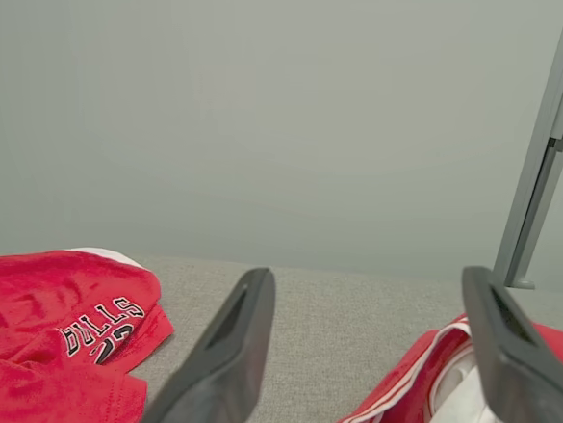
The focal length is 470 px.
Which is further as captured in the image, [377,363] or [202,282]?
[202,282]

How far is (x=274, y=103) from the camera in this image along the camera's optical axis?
69.2 cm

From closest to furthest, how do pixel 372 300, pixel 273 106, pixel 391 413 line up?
pixel 391 413, pixel 372 300, pixel 273 106

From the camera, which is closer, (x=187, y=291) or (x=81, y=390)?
(x=81, y=390)

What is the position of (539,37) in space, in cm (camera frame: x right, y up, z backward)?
(36.0, 24.9, -62.2)

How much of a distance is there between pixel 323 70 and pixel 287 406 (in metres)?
0.497

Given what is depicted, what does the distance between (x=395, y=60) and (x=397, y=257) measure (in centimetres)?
30.7

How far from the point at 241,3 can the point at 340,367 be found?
50.9 centimetres

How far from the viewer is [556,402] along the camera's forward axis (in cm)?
6.2

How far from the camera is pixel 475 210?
28.26 inches

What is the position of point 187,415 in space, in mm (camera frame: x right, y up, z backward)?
(-14, -31, -73)

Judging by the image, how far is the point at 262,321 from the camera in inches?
3.70

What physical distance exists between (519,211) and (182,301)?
564mm

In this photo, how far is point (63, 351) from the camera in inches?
12.58

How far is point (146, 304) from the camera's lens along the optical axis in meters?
0.365

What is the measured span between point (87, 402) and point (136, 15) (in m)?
0.539

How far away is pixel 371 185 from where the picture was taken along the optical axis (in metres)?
0.720

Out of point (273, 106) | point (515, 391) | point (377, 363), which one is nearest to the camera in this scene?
point (515, 391)

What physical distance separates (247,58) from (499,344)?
2.124ft

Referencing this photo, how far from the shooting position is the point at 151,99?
0.705 meters

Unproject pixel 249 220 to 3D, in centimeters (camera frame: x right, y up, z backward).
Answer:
(-4.7, -1.5, -75.6)

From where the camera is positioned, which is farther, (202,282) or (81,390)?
(202,282)

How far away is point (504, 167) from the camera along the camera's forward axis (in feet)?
2.265
